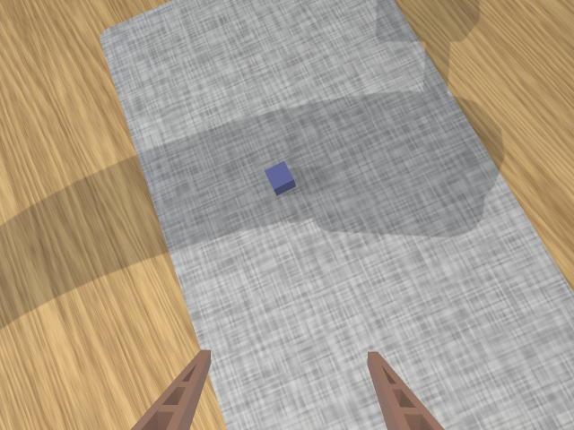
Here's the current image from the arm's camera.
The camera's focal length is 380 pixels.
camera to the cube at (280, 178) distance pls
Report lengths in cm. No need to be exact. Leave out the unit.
35

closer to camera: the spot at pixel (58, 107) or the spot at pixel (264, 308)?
spot at pixel (264, 308)

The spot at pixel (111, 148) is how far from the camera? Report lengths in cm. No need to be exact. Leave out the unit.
40

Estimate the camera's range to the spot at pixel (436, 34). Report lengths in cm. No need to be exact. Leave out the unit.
39

